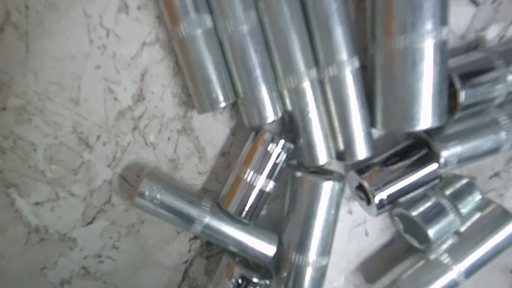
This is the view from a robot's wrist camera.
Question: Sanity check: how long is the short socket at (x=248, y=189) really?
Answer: 24 millimeters

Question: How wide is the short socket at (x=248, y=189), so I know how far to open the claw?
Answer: 12 millimeters

